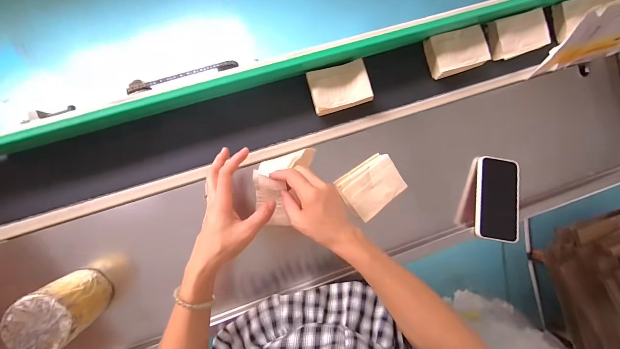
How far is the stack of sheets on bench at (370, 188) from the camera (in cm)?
50.1
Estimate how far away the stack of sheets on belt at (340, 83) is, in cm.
48.5
